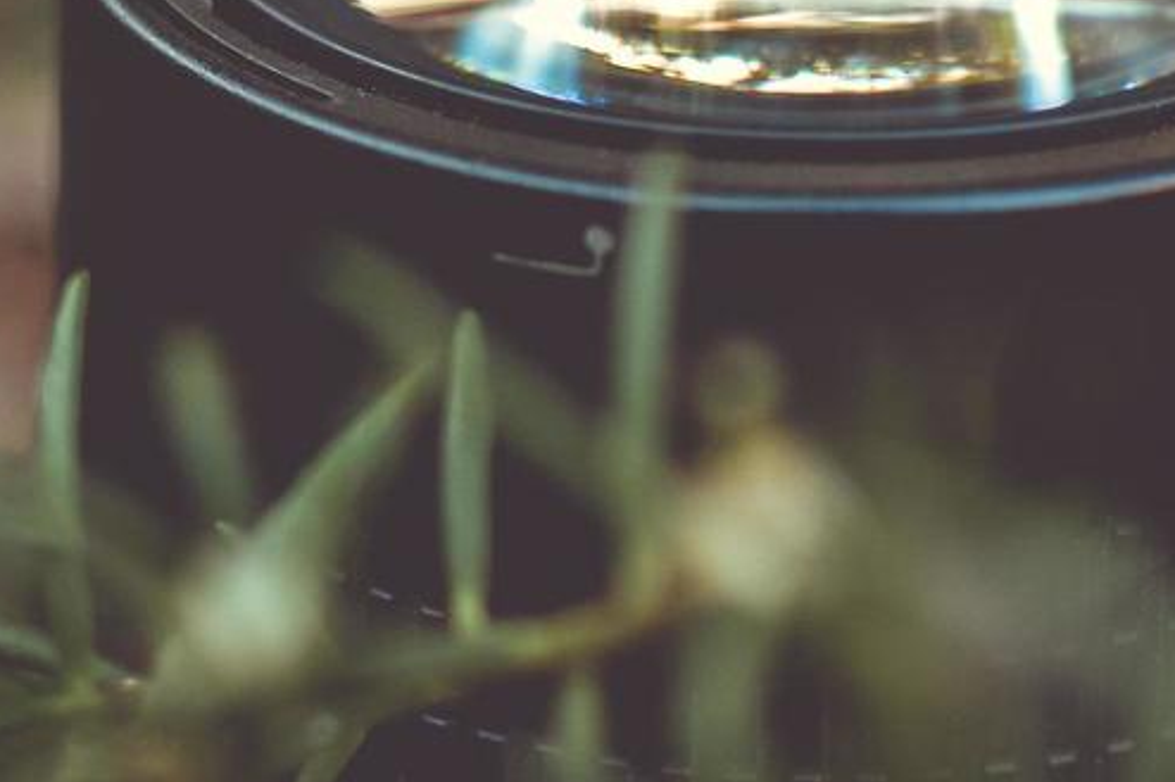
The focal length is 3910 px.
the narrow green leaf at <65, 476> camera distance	155 millimeters
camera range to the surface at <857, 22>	187 millimeters
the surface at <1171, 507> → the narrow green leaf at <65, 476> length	46 millimeters
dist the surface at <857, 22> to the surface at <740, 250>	30 millimeters
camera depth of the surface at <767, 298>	159 millimeters
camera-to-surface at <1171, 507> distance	164 millimeters
